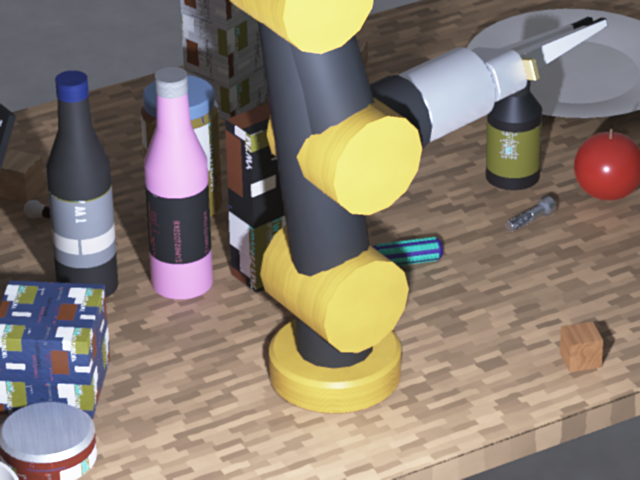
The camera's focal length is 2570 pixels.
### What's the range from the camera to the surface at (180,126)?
239 cm.

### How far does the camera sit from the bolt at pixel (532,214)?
257 cm.

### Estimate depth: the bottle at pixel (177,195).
242 cm.

